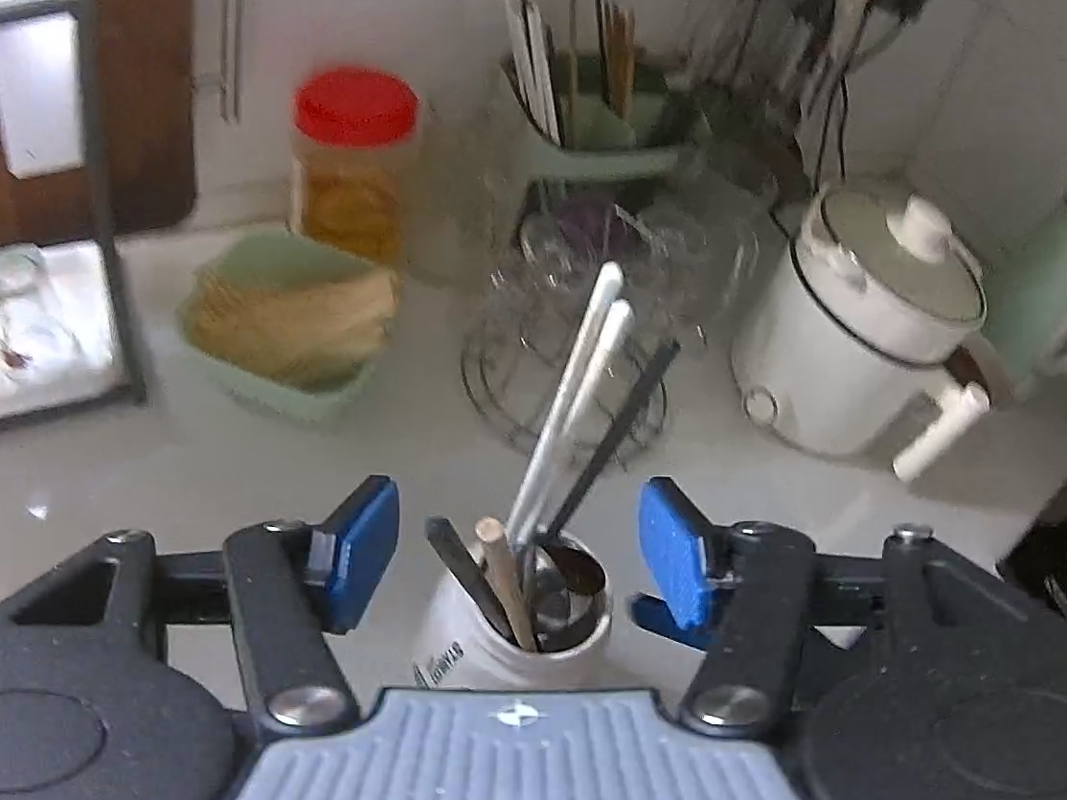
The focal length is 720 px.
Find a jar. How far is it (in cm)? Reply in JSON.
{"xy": [354, 149], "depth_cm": 49.3}
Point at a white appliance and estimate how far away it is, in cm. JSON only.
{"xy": [875, 292], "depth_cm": 48.1}
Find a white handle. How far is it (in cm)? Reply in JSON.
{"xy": [965, 404], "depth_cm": 50.7}
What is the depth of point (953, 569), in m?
0.083
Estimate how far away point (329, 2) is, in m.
0.487
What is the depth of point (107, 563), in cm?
8.4
